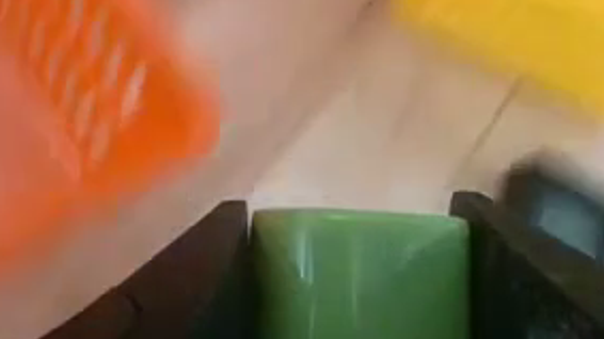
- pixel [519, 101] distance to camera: 9.2 inches
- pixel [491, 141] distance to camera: 8.8 inches
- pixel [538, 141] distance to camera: 9.1 inches
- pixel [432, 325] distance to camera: 3.3 inches
